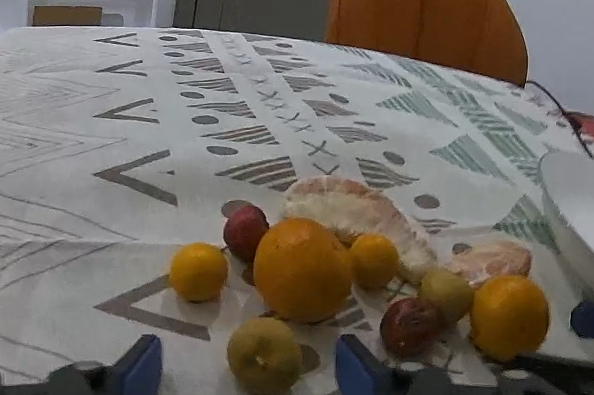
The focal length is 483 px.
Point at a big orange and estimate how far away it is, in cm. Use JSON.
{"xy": [303, 269], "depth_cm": 18.0}
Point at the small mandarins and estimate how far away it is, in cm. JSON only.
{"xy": [198, 271], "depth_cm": 18.9}
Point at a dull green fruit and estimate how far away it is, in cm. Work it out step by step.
Location: (264, 357)
Edge pixels: (234, 377), (296, 339)
Apparent size = √((296 - 234)² + (377 - 339)²) = 73 px
Physical size ≈ 2.5 cm
Depth = focal length × physical size / apparent size = 483 × 2.5 / 73 = 16.5 cm
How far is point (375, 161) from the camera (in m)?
0.307
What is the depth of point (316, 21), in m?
1.680
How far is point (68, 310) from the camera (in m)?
0.177
